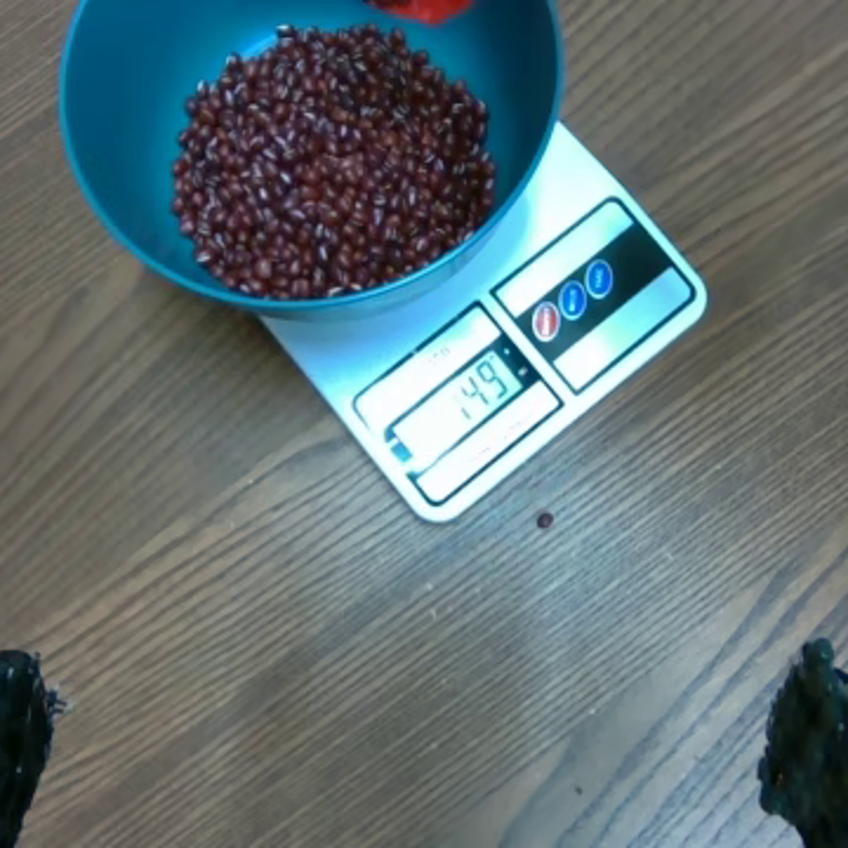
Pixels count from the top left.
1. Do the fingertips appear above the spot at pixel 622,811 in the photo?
Yes.
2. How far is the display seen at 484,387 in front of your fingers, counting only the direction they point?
8.4 in.
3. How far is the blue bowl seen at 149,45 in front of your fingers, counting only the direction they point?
9.9 in.
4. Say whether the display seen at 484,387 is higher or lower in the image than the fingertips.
Higher.
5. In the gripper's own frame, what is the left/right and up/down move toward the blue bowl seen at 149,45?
Left: 4.1 in, then up: 3.0 in.
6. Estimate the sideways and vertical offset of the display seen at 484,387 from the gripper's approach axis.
Right: 1.0 in, then down: 2.0 in.
